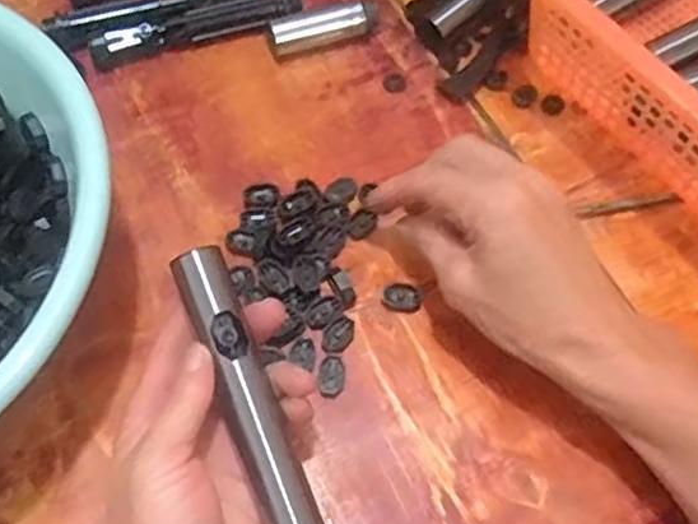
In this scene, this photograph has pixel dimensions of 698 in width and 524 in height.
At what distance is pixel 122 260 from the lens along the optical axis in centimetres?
42.8

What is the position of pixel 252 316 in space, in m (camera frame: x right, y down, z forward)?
(-0.045, 0.026, 0.357)

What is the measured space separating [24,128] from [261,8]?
0.182m

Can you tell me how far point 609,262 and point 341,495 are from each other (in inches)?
8.23

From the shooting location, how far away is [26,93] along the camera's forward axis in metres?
0.404

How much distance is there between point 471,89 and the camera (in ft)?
1.689

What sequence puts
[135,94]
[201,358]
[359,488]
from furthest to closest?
1. [135,94]
2. [359,488]
3. [201,358]

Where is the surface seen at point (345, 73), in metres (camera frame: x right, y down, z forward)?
(-0.003, -0.124, 0.513)

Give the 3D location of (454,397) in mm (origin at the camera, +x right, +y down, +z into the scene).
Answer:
(55, 71, 410)

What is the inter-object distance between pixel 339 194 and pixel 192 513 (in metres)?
0.218

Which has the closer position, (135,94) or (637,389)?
(637,389)

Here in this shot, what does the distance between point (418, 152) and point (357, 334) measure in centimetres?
13.3

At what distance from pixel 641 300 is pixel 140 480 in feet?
0.974

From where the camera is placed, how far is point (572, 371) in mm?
367

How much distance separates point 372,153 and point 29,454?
263 mm

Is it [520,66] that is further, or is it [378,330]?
[520,66]

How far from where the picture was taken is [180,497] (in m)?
0.303

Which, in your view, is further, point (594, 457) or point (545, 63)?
point (545, 63)

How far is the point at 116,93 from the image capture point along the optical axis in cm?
49.1

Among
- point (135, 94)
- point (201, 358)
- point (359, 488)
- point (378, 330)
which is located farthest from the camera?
point (135, 94)

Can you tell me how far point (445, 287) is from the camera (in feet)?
1.261

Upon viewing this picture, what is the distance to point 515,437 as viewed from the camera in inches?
15.80

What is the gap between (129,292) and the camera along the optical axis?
1.373 ft
